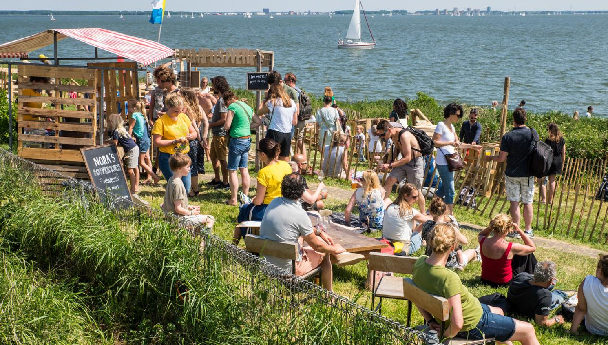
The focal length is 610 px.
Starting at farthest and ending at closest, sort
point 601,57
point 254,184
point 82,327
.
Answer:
1. point 601,57
2. point 254,184
3. point 82,327

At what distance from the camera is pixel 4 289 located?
5366mm

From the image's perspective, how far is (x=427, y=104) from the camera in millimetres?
21616

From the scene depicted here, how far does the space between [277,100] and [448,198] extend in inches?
114

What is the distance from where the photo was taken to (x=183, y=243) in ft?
17.3

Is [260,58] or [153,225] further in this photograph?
[260,58]

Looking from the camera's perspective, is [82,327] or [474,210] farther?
[474,210]

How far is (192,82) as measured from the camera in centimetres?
1506

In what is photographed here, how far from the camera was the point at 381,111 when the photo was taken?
820 inches

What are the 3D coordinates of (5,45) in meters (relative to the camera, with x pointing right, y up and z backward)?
(-4.65, 1.99, -9.59)

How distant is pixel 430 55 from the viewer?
251 ft

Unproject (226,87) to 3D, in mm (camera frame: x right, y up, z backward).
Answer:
(-1204, 1325, -9542)

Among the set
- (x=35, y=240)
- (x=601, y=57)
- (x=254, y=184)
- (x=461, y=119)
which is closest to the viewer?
(x=35, y=240)

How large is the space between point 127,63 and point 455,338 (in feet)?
29.5

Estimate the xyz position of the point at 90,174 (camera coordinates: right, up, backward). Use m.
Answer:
(-2.71, -0.03, -7.78)

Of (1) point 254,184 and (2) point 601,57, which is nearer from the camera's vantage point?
(1) point 254,184

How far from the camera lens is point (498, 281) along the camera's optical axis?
641 cm

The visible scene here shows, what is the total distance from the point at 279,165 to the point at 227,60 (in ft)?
20.6

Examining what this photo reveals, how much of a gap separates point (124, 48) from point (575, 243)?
760cm

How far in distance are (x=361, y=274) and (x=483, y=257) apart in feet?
4.29

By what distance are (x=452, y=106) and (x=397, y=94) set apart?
108ft

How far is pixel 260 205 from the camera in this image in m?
6.59

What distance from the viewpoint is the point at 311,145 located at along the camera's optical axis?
13.6 meters
